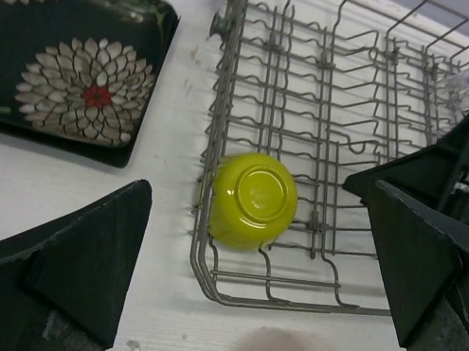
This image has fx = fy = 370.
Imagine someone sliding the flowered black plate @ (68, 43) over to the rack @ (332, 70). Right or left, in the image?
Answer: right
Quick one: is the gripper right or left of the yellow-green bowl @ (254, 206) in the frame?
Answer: right
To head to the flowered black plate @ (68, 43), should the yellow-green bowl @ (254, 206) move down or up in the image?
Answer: up
